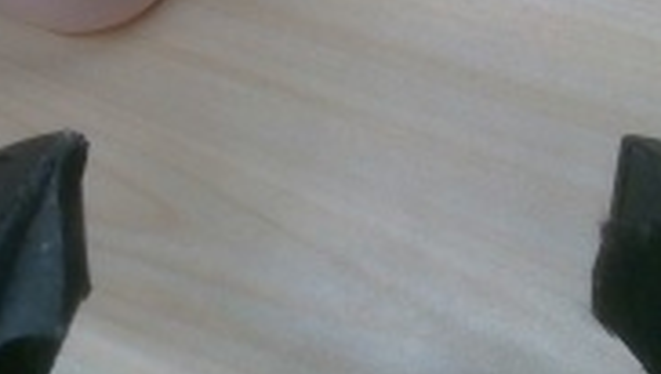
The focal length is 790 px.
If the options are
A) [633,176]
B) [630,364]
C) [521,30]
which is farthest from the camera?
[521,30]

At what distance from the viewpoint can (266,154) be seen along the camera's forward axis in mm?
155

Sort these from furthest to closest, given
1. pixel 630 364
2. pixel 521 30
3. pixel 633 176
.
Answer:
pixel 521 30, pixel 630 364, pixel 633 176

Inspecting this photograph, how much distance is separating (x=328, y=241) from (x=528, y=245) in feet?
0.118

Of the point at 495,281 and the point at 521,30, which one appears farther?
the point at 521,30

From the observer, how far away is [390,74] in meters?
0.164

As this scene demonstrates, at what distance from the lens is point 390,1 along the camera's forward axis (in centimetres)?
17.3

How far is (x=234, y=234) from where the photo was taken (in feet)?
0.485

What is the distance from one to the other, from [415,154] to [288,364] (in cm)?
4.7

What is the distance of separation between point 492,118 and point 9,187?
10.4 centimetres

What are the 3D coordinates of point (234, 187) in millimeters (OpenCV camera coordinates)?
(-19, 0, 152)

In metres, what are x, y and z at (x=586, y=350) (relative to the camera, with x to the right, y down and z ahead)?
(0.043, 0.027, 0.139)

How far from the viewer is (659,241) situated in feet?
0.288

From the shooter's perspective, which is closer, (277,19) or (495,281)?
(495,281)

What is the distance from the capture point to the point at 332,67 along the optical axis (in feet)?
0.540

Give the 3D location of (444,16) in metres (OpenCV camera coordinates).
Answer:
(0.024, -0.037, 0.170)

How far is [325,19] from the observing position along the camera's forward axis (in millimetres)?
170

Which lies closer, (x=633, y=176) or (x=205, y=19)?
(x=633, y=176)

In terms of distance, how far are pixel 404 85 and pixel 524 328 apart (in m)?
0.053

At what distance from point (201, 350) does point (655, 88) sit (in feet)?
0.337

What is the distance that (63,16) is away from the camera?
16.2 cm

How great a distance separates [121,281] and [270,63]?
0.055m

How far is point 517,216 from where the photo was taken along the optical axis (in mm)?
150
